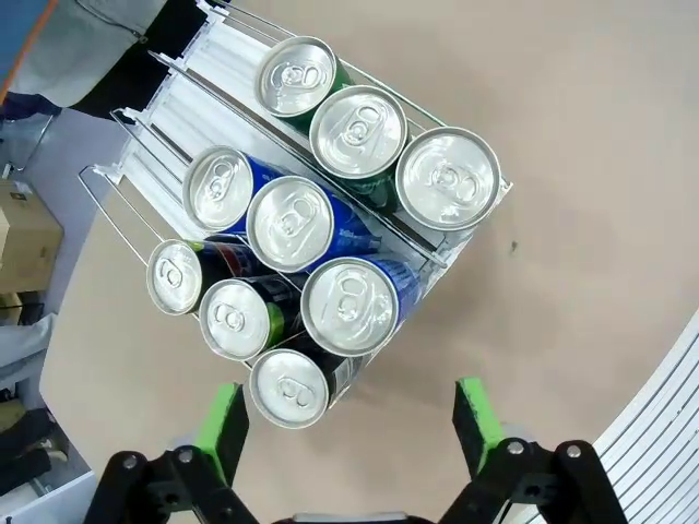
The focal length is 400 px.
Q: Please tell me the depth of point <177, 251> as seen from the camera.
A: I'd estimate 25.1 centimeters.
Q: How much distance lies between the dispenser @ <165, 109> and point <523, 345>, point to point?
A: About 44.3 centimeters apart.
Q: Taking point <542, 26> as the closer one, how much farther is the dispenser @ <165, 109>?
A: 10.1 centimeters, approximately.
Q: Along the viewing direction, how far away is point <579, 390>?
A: Maybe 29.7 centimeters.
